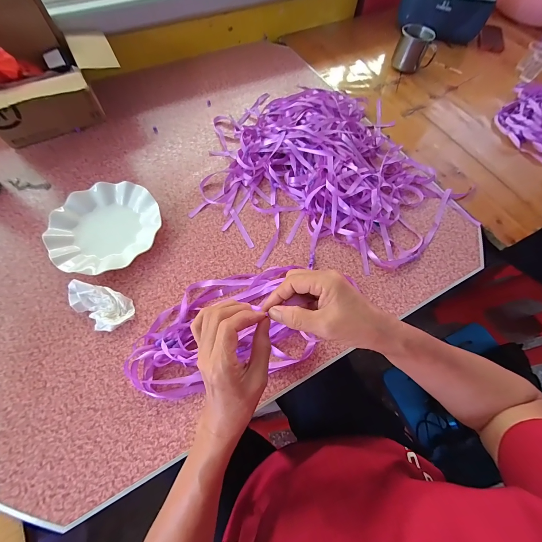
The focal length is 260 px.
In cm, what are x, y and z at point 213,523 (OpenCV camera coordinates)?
(-6.4, 28.4, 29.4)

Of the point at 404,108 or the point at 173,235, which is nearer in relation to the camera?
the point at 173,235

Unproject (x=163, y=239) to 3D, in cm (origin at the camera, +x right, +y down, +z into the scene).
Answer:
(-19.3, -5.7, 47.0)

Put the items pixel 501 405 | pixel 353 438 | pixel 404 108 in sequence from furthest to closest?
pixel 404 108 > pixel 353 438 > pixel 501 405

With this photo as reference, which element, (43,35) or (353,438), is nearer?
(353,438)

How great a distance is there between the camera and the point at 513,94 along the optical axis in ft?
2.322

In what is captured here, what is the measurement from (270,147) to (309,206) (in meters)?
0.159

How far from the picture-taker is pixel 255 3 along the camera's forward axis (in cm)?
68.2

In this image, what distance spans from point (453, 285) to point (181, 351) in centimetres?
45.7

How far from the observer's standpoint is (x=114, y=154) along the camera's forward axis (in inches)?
21.44

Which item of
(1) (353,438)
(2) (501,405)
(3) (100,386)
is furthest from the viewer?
(1) (353,438)

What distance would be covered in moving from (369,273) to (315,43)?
75.7 centimetres

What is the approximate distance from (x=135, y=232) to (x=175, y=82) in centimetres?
43.9

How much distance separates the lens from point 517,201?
537 millimetres

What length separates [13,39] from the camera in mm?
503

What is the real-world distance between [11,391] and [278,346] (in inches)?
14.67

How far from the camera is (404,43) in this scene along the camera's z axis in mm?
682

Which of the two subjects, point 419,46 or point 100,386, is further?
point 419,46

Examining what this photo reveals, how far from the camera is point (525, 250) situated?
0.758m

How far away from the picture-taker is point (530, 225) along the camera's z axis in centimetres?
51.0

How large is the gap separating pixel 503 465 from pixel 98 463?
0.463 m

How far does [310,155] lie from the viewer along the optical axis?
0.531 metres

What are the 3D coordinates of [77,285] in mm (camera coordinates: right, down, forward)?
(-294, 21, 398)
